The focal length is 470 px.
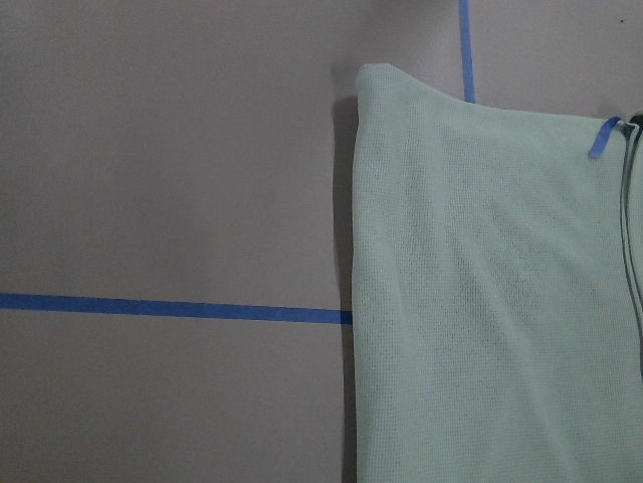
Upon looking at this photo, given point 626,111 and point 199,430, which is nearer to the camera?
point 199,430

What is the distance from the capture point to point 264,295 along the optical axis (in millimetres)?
333

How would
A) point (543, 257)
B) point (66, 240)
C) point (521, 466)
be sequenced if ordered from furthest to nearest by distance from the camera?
point (543, 257) → point (521, 466) → point (66, 240)

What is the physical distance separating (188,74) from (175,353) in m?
0.211

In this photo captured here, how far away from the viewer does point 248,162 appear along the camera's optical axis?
0.356 meters

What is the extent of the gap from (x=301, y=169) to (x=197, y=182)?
0.080 metres

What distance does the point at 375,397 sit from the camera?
1.065 feet

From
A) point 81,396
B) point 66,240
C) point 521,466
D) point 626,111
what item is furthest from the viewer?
point 626,111

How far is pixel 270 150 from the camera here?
36.2 centimetres

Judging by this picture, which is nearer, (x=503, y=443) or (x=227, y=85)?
(x=503, y=443)

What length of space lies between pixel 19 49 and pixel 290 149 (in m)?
0.210

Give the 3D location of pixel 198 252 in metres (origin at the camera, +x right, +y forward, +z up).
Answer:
(-0.087, 0.330, -0.005)

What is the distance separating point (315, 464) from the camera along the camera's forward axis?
1.024 ft

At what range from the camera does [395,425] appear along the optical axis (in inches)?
12.73

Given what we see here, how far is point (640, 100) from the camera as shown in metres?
0.463

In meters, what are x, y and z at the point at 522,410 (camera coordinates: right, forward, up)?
(0.150, 0.350, -0.124)

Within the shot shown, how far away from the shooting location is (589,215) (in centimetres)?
41.1

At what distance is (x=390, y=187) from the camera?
37.5cm

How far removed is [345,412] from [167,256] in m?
0.164

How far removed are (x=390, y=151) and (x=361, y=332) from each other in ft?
0.489

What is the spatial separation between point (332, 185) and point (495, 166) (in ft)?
0.483

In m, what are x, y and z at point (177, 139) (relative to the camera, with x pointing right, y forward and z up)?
(-0.108, 0.348, 0.078)

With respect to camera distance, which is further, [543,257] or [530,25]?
[530,25]
